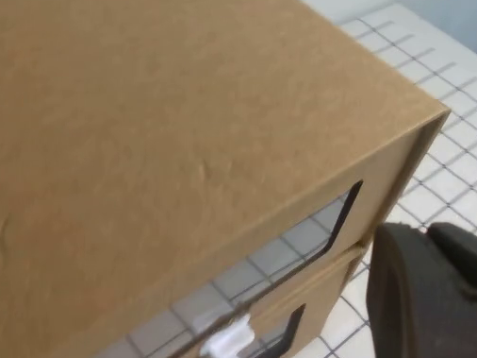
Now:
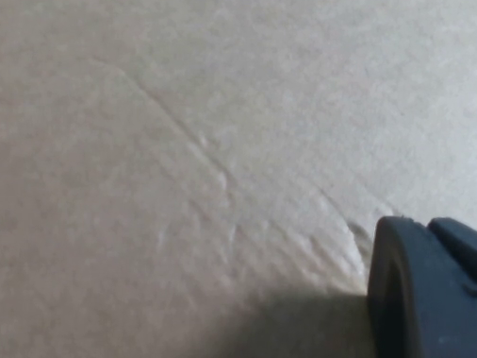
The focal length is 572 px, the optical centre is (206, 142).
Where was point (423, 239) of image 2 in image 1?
on the gripper
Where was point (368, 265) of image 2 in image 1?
[249, 190]
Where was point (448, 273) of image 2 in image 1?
on the gripper
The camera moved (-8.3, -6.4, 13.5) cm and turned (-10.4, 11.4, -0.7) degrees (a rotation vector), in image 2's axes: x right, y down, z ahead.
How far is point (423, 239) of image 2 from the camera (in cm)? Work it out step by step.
Same point in image 1: it moves with the camera, so can't triangulate
Depth by eye ≈ 10.6 cm
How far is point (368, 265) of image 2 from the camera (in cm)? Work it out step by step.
Same point in image 1: (249, 190)
Lens distortion: small
Without the rotation = (249, 190) rotated by (10.4, -11.4, 0.7) degrees = (134, 85)
Disparity in x = 134 - 368 = -234 px
Pixels from centre = 134 - 206 = -72 px
Depth = (focal length * move right - pixels from centre * move ahead) / disparity = (572 * (-8.3) - (-72) * 13.5) / (-234) = (-4747.6 - (-972)) / (-234) = -3775.6 / (-234) = 16.1 cm
